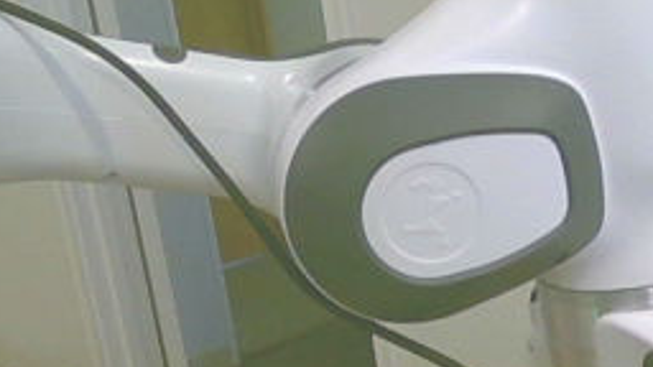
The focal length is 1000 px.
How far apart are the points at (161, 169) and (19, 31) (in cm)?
7.7
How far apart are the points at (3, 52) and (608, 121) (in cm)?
22.7
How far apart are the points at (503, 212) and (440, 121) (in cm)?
3.7
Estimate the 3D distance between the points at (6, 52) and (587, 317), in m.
0.242
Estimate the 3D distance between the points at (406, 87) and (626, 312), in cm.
11.7
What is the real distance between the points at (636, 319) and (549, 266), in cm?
4.3
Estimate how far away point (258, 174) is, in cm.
43.9
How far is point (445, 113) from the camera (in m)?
0.323
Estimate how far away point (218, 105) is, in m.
0.429
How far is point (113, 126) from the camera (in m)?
0.416
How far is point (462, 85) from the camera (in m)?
0.330
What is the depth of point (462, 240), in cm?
33.4
